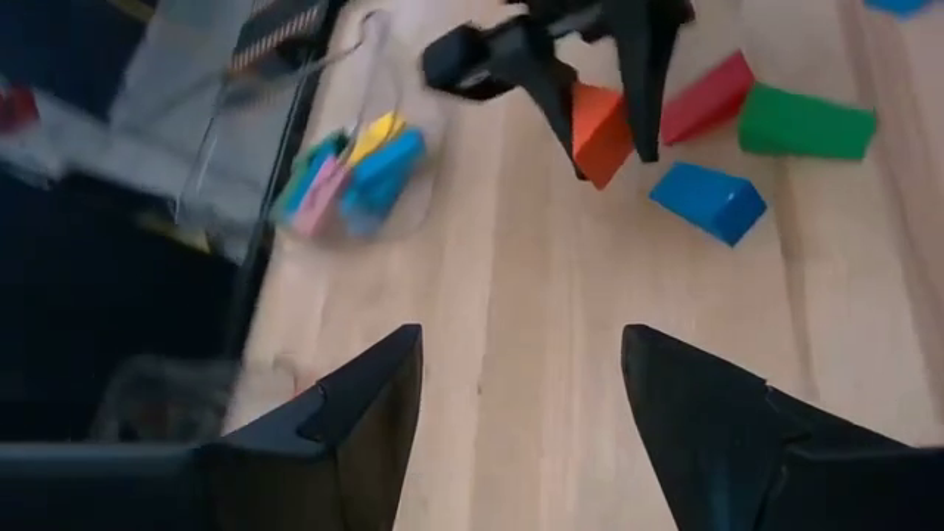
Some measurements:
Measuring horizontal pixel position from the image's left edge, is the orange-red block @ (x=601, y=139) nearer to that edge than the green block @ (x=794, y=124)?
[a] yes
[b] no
[a] yes
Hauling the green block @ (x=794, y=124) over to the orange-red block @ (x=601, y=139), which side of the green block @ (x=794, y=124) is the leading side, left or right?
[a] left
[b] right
[a] left
